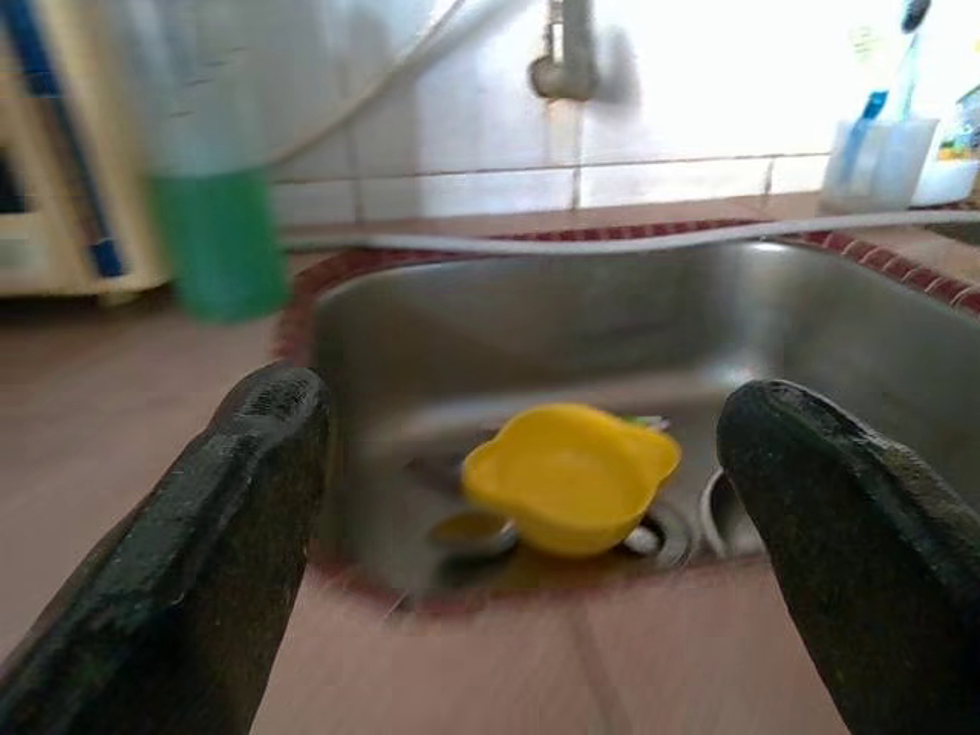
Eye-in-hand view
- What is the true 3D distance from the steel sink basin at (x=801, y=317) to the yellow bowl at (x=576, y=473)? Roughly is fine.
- 23 centimetres
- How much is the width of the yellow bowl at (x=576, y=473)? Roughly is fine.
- 11 centimetres
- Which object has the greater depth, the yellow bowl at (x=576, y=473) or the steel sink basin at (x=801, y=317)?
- the steel sink basin
